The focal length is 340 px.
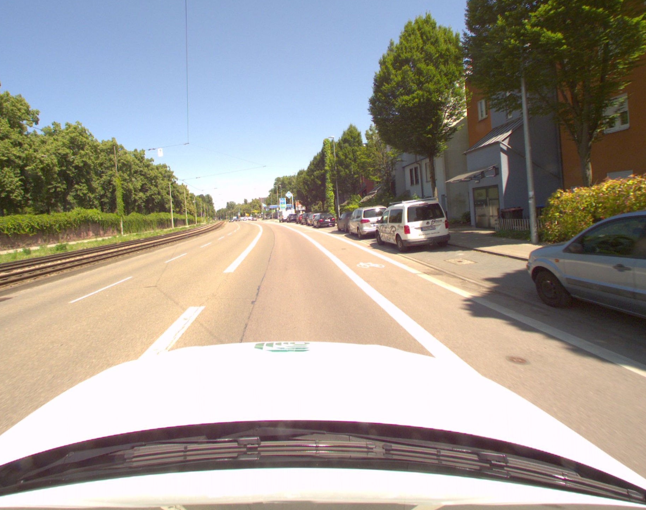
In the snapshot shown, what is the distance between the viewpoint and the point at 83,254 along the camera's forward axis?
20713 millimetres

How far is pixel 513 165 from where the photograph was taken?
16036 millimetres

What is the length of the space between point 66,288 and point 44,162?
28503 mm

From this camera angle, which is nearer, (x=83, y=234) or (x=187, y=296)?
(x=187, y=296)

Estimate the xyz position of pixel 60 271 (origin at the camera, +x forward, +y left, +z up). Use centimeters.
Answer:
(1197, 1006, -68)

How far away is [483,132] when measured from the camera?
70.3 feet

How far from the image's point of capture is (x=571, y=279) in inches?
217

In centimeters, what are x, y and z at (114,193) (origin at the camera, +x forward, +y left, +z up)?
(4258, 2843, 811)

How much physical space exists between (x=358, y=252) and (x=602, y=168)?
991 cm

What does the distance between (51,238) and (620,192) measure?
129ft

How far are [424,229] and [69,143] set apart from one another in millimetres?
45628

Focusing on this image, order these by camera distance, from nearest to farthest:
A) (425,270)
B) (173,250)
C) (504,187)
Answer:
(425,270) → (504,187) → (173,250)

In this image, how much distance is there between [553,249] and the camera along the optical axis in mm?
5860

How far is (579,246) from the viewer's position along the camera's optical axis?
538 centimetres

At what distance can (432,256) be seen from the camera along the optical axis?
11.8 metres

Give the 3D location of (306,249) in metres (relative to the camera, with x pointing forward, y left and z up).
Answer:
(14.83, 0.81, 0.28)

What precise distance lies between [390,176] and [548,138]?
13744mm

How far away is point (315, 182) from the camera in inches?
1951

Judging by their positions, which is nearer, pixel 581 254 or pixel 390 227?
pixel 581 254

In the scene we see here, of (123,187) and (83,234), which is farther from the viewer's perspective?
(123,187)

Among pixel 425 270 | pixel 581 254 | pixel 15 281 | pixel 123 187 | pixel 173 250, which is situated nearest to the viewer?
pixel 581 254

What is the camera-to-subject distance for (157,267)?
11.7 m

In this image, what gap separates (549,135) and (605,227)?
1359 cm
